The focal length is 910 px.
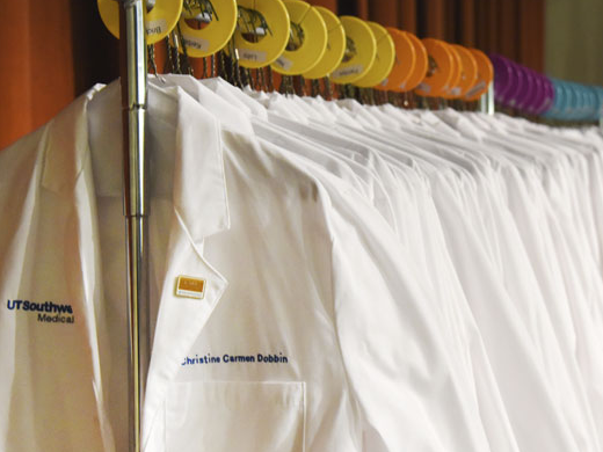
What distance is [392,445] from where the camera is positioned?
982mm

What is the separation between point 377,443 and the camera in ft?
3.29

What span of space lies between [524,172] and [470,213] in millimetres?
261

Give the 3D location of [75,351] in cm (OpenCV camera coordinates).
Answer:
(-25, 14, 100)

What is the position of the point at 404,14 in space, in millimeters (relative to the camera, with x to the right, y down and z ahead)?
(361, -744, 3190)

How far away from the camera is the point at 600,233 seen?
178 centimetres

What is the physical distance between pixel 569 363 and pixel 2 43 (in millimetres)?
1109

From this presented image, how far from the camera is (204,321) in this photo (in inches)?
37.7

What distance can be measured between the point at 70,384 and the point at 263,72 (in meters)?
0.66

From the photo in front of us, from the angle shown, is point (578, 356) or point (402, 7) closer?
point (578, 356)

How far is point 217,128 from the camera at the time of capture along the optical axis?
0.97 m

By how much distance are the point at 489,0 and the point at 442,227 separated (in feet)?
9.83

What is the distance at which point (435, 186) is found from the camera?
122 cm

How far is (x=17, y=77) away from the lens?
1660 millimetres

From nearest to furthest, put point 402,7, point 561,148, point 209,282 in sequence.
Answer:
1. point 209,282
2. point 561,148
3. point 402,7

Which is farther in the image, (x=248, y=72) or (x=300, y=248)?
(x=248, y=72)

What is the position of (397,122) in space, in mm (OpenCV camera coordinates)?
(168, -183, 1592)

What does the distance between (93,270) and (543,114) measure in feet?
5.98

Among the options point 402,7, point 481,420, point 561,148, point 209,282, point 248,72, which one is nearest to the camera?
point 209,282

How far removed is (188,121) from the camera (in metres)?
0.97

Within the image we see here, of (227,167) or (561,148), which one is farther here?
(561,148)

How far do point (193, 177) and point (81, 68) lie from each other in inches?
41.4

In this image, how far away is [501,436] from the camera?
1.14 metres
